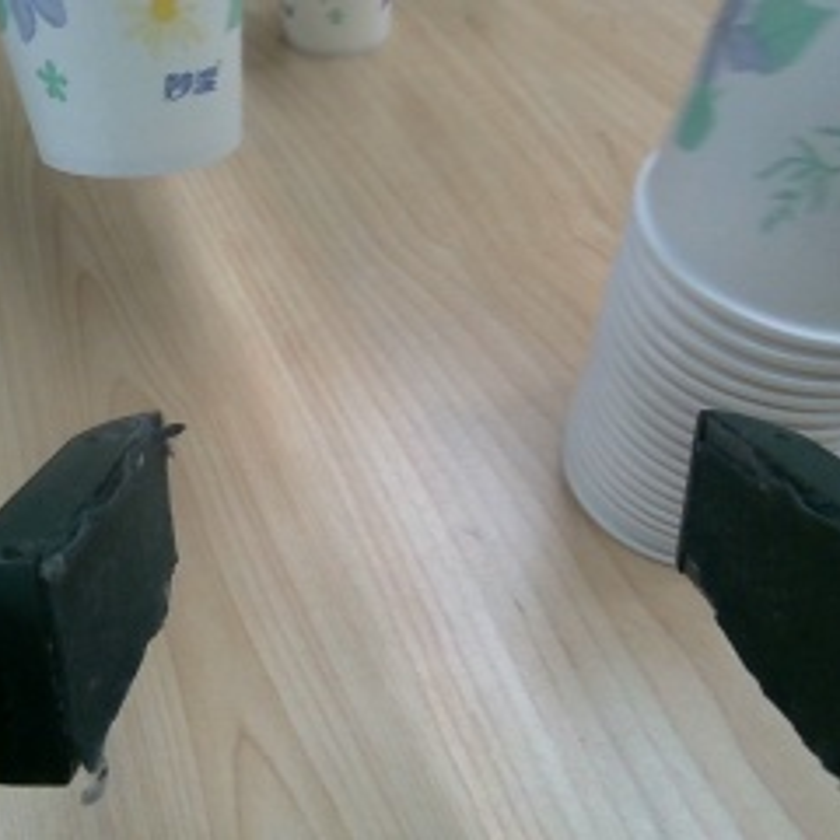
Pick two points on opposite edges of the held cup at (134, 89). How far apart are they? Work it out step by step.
Actual size ~ 5.3 cm
Edges: (19, 89), (239, 89)
Size in pixels = 239 - 19 = 220 px
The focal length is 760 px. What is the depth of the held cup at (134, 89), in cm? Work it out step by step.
Depth = focal length * actual size / size in pixels = 760 * 5.3 / 220 = 18.3 cm
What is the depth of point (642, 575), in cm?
21.1
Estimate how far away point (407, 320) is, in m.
0.271
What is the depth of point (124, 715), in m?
0.196
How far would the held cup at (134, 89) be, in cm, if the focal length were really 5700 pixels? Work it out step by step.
Depth = focal length * actual size / size in pixels = 5700 * 5.3 / 220 = 137.3 cm
